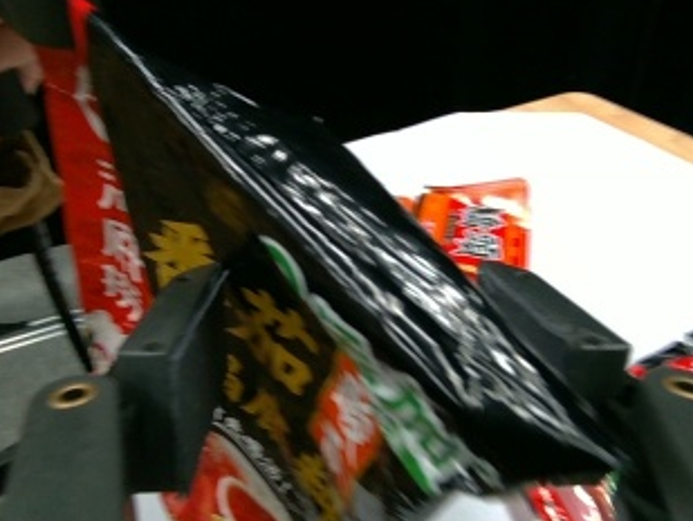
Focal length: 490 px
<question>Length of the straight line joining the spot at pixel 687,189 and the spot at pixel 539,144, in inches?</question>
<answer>5.1 inches.</answer>
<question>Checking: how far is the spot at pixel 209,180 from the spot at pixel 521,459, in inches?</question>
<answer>3.1 inches.</answer>
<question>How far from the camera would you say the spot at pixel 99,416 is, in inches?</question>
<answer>2.3 inches.</answer>
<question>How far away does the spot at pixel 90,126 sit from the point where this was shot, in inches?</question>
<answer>4.9 inches.</answer>
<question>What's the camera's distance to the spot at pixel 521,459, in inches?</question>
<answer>3.0 inches.</answer>
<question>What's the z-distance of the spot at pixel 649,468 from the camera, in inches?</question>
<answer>2.5 inches.</answer>
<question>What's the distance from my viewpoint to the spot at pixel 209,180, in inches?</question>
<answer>4.1 inches.</answer>
